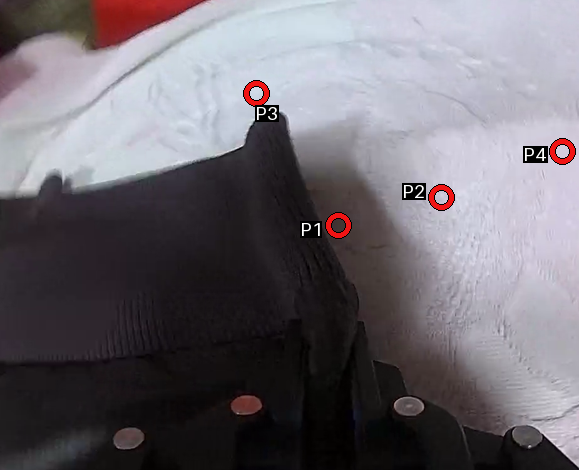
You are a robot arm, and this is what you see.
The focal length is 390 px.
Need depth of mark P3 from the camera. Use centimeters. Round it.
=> 22 centimetres
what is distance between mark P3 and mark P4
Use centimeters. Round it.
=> 17 centimetres
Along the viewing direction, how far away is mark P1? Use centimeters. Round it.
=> 16 centimetres
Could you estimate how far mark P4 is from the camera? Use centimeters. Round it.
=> 13 centimetres
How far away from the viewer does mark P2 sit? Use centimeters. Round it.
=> 15 centimetres
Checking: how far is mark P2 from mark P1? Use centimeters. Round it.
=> 4 centimetres
